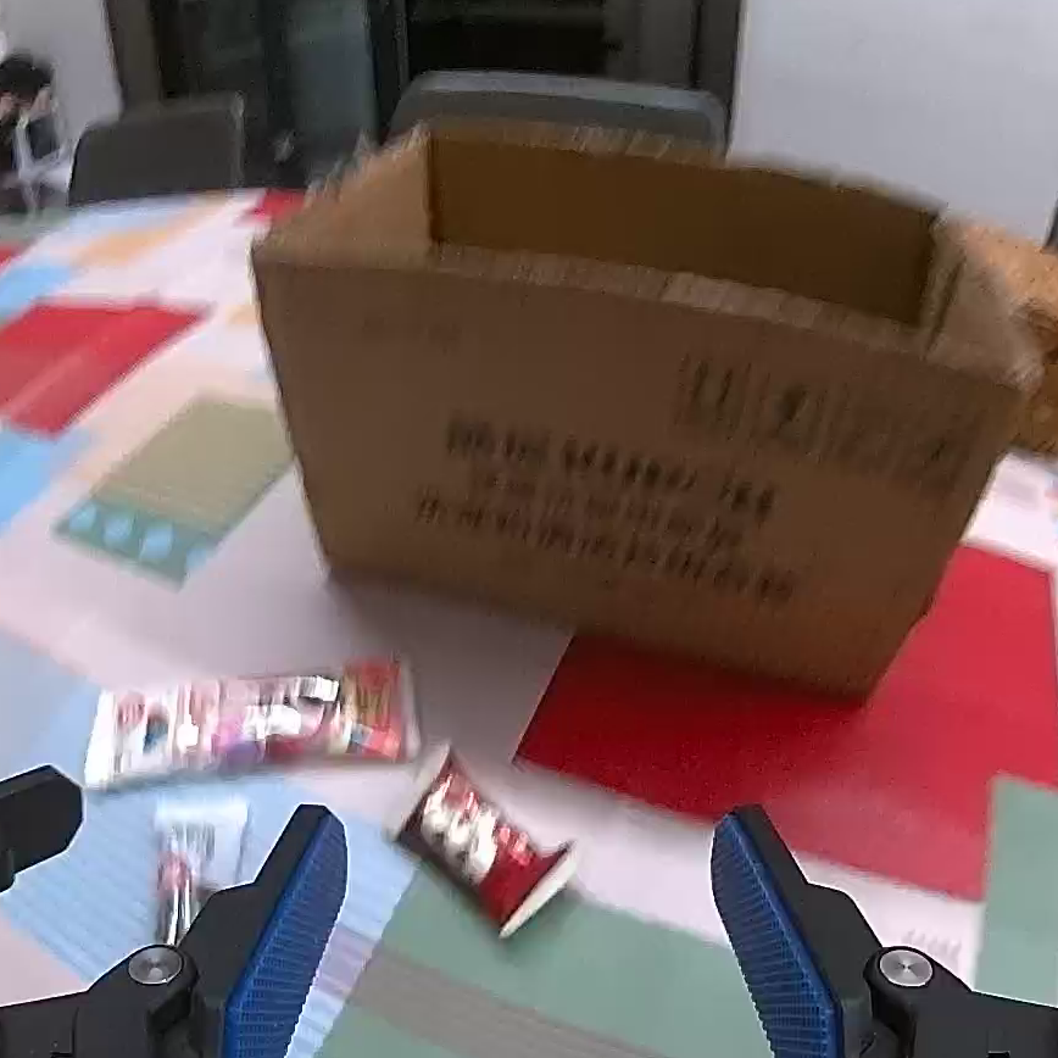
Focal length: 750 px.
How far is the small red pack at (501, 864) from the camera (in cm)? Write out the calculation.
Actual size ~ 5.1 cm
Endpoints: (418, 800), (550, 902)
Size in pixels = sqrt((550 - 418)**2 + (902 - 800)**2) = 167 px
Depth = focal length * actual size / size in pixels = 750 * 5.1 / 167 = 22.9 cm
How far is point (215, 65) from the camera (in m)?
1.408
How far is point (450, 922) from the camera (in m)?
0.218
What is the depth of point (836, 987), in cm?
7.2
